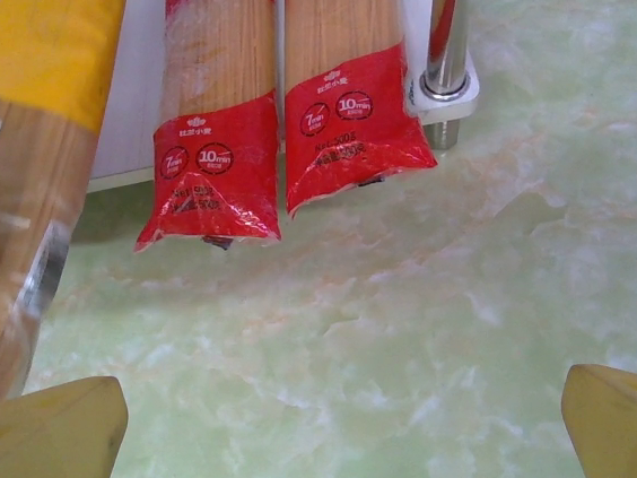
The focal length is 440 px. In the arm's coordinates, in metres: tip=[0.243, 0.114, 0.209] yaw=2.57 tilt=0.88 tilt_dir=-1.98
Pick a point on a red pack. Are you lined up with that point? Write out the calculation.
Red pack: at (216, 154)
Going straight down, the gripper lands at: (408, 411)
Offset right in the picture ≈ -0.089 m
Offset up in the picture ≈ 0.135 m
Picture right, in the arm's axes = (cos(yaw), sin(yaw)) = (cos(2.57), sin(2.57)) = (-0.841, 0.541)
Picture up, in the arm's axes = (-sin(yaw), cos(yaw)) = (-0.541, -0.841)
Move = offset right · picture right + offset up · picture up = -0.089 · (-0.841, 0.541) + 0.135 · (-0.541, -0.841) = (0.002, -0.162) m
Target = tip + move = (0.243, 0.114) + (0.002, -0.162) = (0.245, -0.048) m
Distance to move = √(0.002² + (-0.162)²) = 0.162 m
Lined up (within 0.02 m)? 0.162 ≥ 0.02, so no
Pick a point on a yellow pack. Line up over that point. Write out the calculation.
Yellow pack: at (45, 5)
Going straight down, the gripper lands at: (408, 411)
Offset right in the picture ≈ -0.127 m
Offset up in the picture ≈ 0.161 m
Picture right, in the arm's axes = (cos(yaw), sin(yaw)) = (cos(2.57), sin(2.57)) = (-0.841, 0.541)
Picture up, in the arm's axes = (-sin(yaw), cos(yaw)) = (-0.541, -0.841)
Move = offset right · picture right + offset up · picture up = -0.127 · (-0.841, 0.541) + 0.161 · (-0.541, -0.841) = (0.020, -0.204) m
Target = tip + move = (0.243, 0.114) + (0.020, -0.204) = (0.263, -0.090) m
Distance to move = √(0.020² + (-0.204)²) = 0.205 m
Lined up before moving (within 0.02 m)? 0.205 ≥ 0.02, so no
